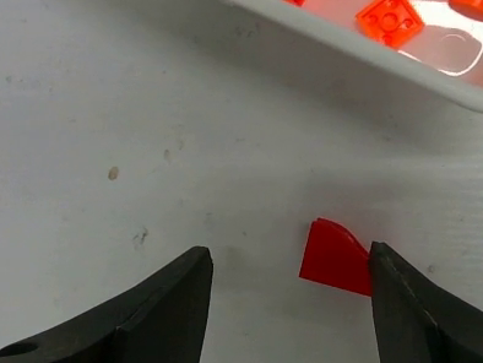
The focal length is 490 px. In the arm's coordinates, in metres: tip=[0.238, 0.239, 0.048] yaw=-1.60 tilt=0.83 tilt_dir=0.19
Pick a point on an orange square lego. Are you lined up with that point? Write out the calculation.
Orange square lego: at (390, 20)
Going straight down, the gripper lands at: (298, 248)
Gap right in the picture: about 0.029 m
Gap up in the picture: about 0.073 m
Picture right, in the arm's axes = (cos(yaw), sin(yaw)) = (cos(-1.60), sin(-1.60)) = (-0.029, -1.000)
Picture up, in the arm's axes = (-sin(yaw), cos(yaw)) = (1.000, -0.029)
Move = gap right * picture right + gap up * picture up = 0.029 * (-0.029, -1.000) + 0.073 * (1.000, -0.029) = (0.072, -0.031) m
New position = tip + move = (0.238, 0.239) + (0.072, -0.031) = (0.310, 0.208) m
Distance to move = sqrt(0.072^2 + (-0.031)^2) = 0.078 m
Lined up (within 0.02 m)? 0.078 >= 0.02, so no
